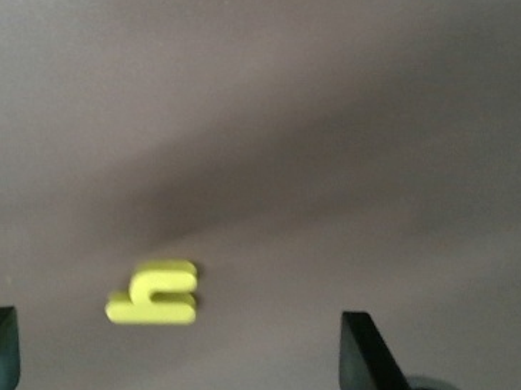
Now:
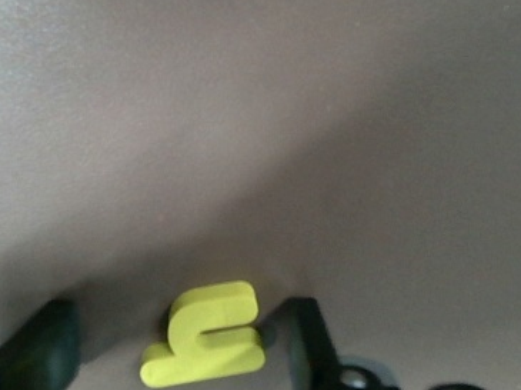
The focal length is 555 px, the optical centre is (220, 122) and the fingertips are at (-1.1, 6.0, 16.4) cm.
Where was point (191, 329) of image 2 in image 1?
[146, 288]
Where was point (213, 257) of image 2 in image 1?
[169, 236]
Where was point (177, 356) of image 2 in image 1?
[134, 304]
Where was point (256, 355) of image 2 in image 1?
[189, 313]
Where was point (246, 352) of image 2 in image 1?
[183, 310]
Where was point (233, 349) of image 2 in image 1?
[174, 307]
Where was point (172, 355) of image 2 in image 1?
[130, 302]
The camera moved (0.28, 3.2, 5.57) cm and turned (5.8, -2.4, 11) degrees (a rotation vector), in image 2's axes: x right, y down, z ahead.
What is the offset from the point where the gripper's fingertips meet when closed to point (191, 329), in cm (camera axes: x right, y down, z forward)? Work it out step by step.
Same point in image 1: (146, 288)
Lens distortion: small
With the camera's turn undone = (146, 288) rotated by (-5.8, 2.4, -11) degrees = (207, 360)
Shift in y = 360 - 329 = 31 px
Pixels from centre = 360 - 122 = 238 px
Depth = (focal length × move down - pixels from centre × move ahead) / shift = (555 × 3.2 - 238 × 5.57) / 31 = (1776 - 1325.66) / 31 = 450.34 / 31 = 14.5 cm
Right of the camera = (x - centre x) × depth / focal length = (191 - 220) × 14.5 / 555 = -0.8 cm
Down from the camera = (y - centre y) × depth / focal length = (329 - 122) × 14.5 / 555 = 5.4 cm
Offset = (right, down, depth) - fingertips = (-0.8, 5.4, 14.5) - (-1.1, 6.0, 16.4) = (0.3, -0.6, -1.9) cm
If I closed now, would that point be between the fingertips? yes
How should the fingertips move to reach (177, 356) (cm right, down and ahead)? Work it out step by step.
Same point in image 1: (134, 304)
Lens distortion: small
With the camera's turn undone = (134, 304) rotated by (-5.8, 2.4, -11) degrees = (198, 379)
Shift in y = 379 - 356 = 23 px
Pixels from centre = 379 - 122 = 257 px
Depth = (focal length × move down - pixels from centre × move ahead) / shift = (555 × 3.2 - 257 × 5.57) / 23 = (1776 - 1431.49) / 23 = 344.51 / 23 = 15.0 cm
Right of the camera = (x - centre x) × depth / focal length = (177 - 220) × 15.0 / 555 = -1.2 cm
Down from the camera = (y - centre y) × depth / focal length = (356 - 122) × 15.0 / 555 = 6.3 cm
Offset = (right, down, depth) - fingertips = (-1.2, 6.3, 15.0) - (-1.1, 6.0, 16.4) = (-0.1, 0.3, -1.4) cm
If I closed now, would that point be between the fingertips? yes
